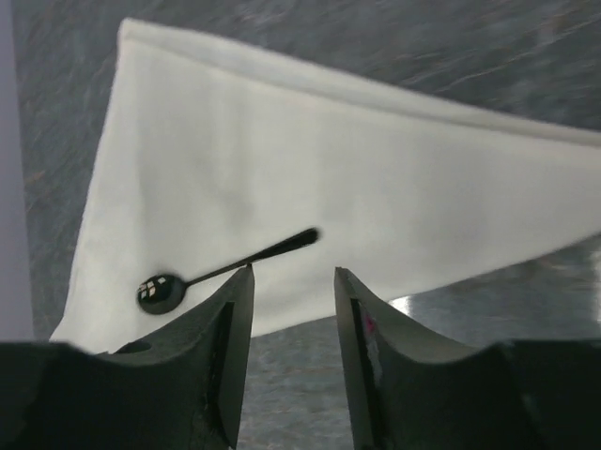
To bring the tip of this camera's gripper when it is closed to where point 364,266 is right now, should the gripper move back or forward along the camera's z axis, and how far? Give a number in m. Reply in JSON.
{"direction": "forward", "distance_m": 0.103}

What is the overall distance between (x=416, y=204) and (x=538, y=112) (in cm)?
8.1

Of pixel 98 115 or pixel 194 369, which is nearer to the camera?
pixel 194 369

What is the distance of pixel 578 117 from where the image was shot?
0.605 feet

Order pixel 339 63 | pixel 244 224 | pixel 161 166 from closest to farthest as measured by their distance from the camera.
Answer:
pixel 339 63
pixel 244 224
pixel 161 166

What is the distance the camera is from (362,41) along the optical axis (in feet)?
0.794

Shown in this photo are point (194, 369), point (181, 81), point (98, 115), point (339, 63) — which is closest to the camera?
point (194, 369)

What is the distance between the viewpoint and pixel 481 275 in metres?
0.213

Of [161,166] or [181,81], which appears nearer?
[181,81]

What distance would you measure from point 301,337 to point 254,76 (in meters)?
0.209

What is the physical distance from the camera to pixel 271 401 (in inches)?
12.04

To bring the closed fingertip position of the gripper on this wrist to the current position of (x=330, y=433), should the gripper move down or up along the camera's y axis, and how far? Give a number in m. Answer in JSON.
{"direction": "down", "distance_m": 0.138}

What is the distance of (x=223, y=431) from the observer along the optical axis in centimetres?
8.7

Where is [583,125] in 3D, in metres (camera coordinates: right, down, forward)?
(0.144, -0.051, 0.183)

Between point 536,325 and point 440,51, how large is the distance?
0.167m

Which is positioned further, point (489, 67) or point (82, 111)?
point (82, 111)

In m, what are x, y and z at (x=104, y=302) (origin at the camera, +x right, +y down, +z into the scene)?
(-0.230, 0.091, 0.432)

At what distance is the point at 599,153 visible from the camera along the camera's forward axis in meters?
0.180

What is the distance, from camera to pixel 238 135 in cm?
30.3

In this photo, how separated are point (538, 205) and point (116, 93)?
1.318ft

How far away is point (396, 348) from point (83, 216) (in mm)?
475

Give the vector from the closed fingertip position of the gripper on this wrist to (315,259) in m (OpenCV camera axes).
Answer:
(0.014, 0.004, 0.124)

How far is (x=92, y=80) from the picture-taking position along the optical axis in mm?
418

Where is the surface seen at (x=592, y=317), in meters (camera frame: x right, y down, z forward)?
(0.151, 0.047, 0.187)

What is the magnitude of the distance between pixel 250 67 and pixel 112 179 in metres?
0.217

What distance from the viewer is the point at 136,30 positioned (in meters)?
0.367

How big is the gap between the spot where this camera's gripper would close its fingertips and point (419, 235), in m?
0.114
